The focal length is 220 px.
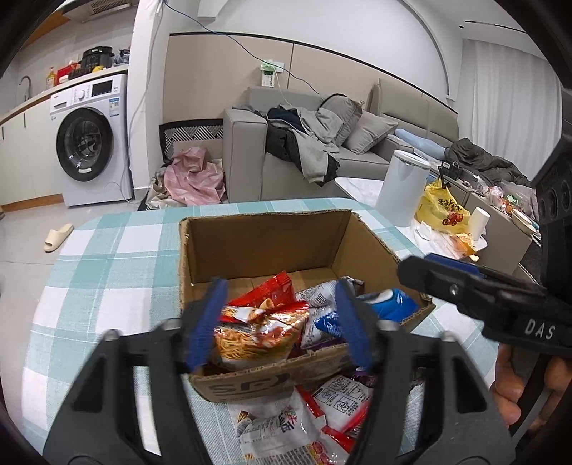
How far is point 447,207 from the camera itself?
80.6 cm

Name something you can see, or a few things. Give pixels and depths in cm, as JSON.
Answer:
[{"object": "noodle snack bag", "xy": [254, 332], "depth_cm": 16.4}, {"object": "white bin", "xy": [400, 186], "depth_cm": 72.2}, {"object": "red packet", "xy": [271, 290], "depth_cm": 21.3}, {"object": "open cardboard box", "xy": [264, 246], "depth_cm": 30.1}, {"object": "blue Oreo pack", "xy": [389, 304], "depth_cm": 16.4}, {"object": "yellow bag", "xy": [443, 207], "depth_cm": 80.1}]

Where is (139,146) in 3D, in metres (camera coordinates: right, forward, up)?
(-1.065, 1.352, 0.595)

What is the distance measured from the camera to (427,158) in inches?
62.25

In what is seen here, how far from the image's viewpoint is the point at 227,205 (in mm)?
543

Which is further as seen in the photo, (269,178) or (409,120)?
(409,120)

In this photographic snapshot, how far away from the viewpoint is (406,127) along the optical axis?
2118mm

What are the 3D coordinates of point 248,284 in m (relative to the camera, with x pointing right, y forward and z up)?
(-0.046, 0.317, -0.090)

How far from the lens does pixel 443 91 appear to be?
223.4cm

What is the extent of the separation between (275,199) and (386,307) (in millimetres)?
1529

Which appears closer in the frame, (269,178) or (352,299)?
(352,299)

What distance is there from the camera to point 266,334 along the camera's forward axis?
16.3 cm

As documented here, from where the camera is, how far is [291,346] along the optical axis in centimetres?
16.6

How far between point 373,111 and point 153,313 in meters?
2.42

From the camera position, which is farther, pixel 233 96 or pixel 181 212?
pixel 233 96

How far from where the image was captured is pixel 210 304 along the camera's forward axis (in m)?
0.09

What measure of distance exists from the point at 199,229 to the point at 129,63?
1.62 m

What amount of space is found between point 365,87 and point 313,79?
634 mm
